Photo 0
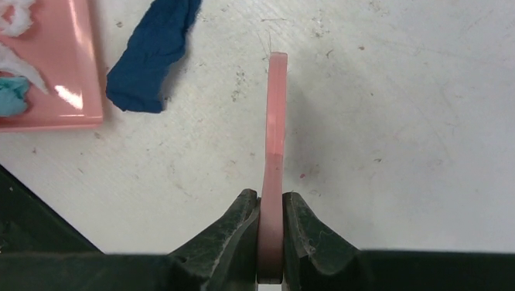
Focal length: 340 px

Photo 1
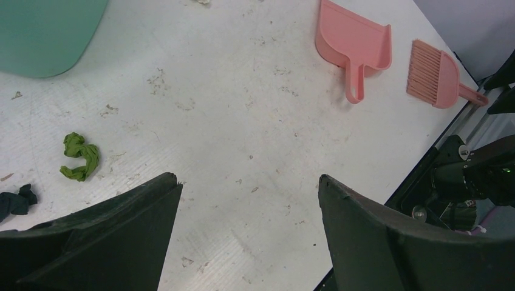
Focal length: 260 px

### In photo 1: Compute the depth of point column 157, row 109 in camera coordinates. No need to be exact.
around 339 millimetres

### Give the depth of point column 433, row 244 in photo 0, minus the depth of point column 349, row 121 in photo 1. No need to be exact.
-93 millimetres

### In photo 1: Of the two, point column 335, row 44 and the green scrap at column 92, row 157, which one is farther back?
point column 335, row 44

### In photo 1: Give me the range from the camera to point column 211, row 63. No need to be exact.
around 373 millimetres

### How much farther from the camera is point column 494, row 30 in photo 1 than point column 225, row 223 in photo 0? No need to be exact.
410 millimetres

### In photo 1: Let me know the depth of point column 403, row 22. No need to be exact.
around 506 millimetres

